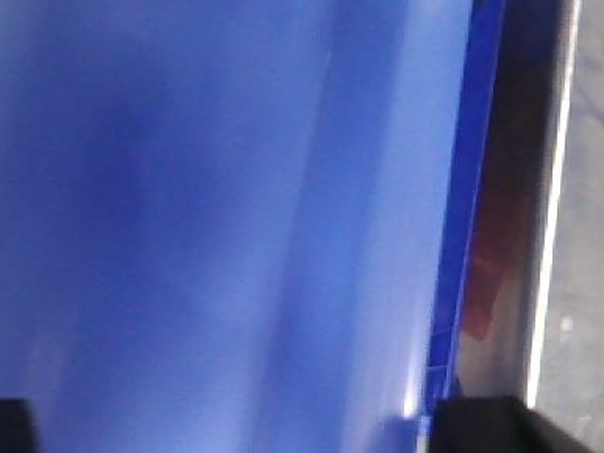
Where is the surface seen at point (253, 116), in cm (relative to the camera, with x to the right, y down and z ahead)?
(-1.3, -2.9, 20.5)

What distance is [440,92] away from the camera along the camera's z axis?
16.7 centimetres

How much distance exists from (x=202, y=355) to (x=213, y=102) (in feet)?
0.22

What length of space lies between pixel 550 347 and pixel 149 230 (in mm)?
102

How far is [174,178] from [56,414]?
0.213ft

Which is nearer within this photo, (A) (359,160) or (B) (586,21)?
(A) (359,160)

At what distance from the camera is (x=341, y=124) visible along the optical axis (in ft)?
0.64

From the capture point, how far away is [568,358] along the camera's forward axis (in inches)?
7.62

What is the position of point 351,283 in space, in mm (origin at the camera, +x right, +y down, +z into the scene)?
(10, 12, 158)

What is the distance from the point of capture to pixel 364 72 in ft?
0.63

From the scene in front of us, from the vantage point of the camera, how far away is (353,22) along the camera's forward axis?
0.668 feet

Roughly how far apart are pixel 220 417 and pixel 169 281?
1.40 inches

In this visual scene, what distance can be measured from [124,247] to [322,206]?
51 millimetres

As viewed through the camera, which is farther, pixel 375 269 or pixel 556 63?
pixel 556 63

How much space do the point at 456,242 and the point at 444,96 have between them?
0.05 m

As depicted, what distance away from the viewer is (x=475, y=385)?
199 mm

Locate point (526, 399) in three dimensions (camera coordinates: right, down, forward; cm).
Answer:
(5.3, 4.1, 19.1)

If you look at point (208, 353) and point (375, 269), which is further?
point (208, 353)

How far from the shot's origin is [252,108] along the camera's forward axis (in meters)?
0.20

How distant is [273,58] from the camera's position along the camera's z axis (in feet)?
0.69

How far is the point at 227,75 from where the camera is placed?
0.678ft
